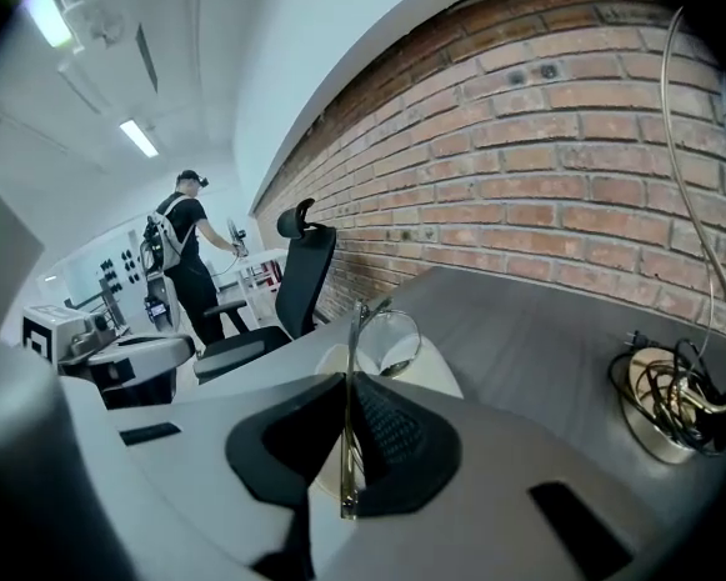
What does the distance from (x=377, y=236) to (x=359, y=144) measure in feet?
1.25

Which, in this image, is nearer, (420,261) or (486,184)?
(486,184)

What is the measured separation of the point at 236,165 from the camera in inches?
113.12

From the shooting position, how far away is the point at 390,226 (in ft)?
2.22

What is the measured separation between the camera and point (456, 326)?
0.30 m

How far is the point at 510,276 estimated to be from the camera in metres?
0.40

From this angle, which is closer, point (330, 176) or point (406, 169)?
point (406, 169)

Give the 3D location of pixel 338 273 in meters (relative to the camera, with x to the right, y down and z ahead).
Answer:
(-0.160, -0.112, 1.192)

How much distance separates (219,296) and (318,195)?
3661 millimetres

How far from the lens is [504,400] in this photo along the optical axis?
0.17 meters

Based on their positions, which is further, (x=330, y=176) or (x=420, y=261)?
(x=330, y=176)

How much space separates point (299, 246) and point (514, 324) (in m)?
0.94

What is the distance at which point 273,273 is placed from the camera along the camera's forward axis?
157.5 cm

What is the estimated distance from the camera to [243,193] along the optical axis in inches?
126.02

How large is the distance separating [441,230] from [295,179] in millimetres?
1202

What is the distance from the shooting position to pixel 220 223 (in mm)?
3250

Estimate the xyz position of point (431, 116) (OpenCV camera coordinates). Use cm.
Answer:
(19.1, -46.0, 37.4)

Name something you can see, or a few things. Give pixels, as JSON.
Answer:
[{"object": "person", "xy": [185, 258]}, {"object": "case", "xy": [432, 375]}, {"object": "round lens", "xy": [389, 340]}]
